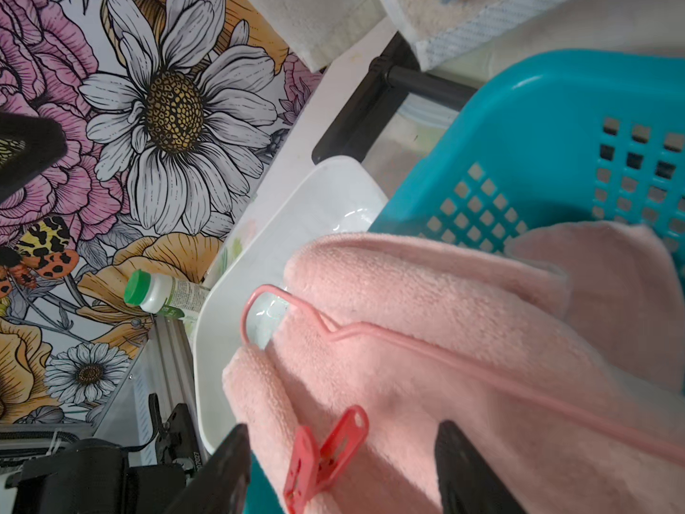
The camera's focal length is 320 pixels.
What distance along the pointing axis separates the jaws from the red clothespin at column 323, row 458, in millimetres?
23
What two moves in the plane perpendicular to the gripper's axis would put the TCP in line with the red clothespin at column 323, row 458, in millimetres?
left by 9; down by 46
